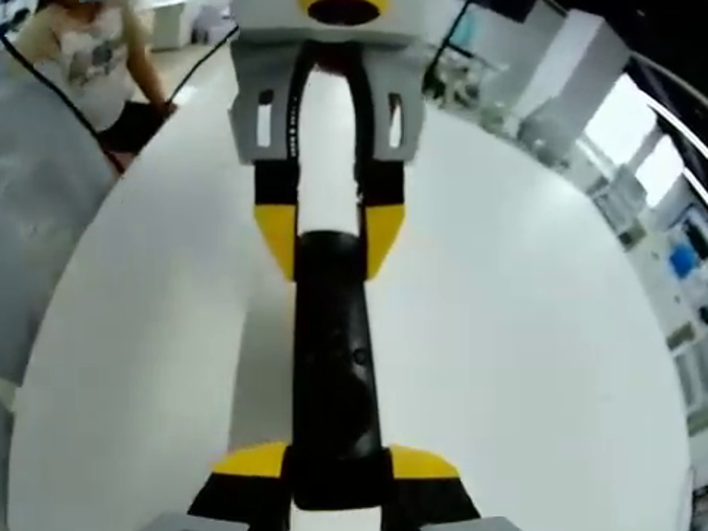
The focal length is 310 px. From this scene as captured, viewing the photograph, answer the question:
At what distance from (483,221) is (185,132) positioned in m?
0.404

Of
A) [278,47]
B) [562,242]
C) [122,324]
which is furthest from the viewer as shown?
[562,242]

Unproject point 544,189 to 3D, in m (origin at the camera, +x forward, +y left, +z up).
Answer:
(0.627, -0.459, 0.191)

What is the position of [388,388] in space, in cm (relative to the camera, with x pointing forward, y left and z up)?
(20.5, -2.5, -8.6)

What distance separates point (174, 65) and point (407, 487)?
3.274 m

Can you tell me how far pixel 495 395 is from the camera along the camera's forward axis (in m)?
0.232

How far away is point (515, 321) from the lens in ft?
0.978

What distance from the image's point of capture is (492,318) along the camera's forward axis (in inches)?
11.29

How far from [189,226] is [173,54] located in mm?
3468

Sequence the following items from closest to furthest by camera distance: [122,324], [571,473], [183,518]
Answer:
[183,518], [122,324], [571,473]

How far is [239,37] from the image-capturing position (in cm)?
10.6

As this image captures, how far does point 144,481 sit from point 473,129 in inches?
33.46

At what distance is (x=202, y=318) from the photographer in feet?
0.625

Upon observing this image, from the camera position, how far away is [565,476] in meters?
0.200

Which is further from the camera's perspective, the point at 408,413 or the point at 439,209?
the point at 439,209

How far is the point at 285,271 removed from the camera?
0.163 m

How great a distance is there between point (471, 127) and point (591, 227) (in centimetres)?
41.3

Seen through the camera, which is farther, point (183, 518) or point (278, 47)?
point (278, 47)

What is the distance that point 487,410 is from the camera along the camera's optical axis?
221mm

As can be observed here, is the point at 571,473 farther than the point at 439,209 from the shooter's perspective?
No

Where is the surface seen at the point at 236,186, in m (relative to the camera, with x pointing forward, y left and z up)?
(0.280, 0.113, 0.079)

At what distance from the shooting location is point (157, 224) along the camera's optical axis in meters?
0.223

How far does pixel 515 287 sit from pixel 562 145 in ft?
7.291
